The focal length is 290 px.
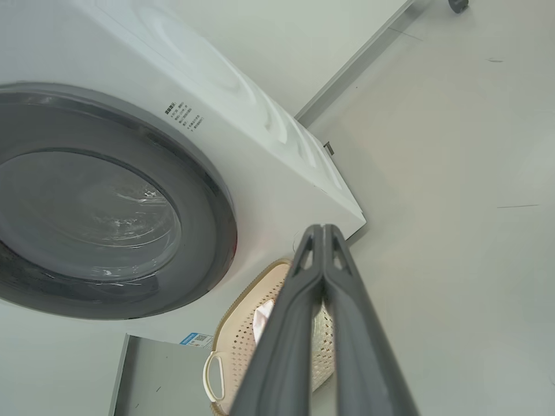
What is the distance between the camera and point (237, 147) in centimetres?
47.7

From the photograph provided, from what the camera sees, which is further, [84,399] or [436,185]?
[84,399]

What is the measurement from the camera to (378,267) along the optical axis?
57.0 centimetres

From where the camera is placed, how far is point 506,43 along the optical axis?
23.66 inches

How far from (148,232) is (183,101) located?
0.29 metres

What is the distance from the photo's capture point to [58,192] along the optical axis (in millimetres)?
521

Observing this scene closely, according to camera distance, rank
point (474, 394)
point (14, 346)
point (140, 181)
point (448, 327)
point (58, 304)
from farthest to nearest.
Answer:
point (14, 346) > point (58, 304) > point (140, 181) > point (448, 327) > point (474, 394)

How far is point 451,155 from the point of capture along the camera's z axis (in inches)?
22.50

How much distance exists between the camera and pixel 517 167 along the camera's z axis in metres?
0.45

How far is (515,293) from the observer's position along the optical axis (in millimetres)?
357

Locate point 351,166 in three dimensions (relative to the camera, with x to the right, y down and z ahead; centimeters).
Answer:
(21.4, -12.3, 82.5)

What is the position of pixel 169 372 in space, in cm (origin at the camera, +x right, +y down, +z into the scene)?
(-40.1, 60.7, 105.0)

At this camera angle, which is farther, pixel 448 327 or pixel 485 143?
pixel 485 143

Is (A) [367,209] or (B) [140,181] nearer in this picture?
(B) [140,181]

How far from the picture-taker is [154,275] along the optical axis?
1.961ft

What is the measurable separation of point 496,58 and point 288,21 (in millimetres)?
591

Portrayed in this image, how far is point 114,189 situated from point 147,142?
0.562ft

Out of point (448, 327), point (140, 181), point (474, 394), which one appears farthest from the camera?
point (140, 181)

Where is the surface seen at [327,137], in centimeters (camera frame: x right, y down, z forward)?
(17.7, -25.1, 101.8)

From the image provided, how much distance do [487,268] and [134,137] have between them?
21.62 inches

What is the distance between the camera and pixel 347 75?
107.9 centimetres

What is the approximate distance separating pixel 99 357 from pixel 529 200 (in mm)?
1521

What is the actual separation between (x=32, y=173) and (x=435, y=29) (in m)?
1.06
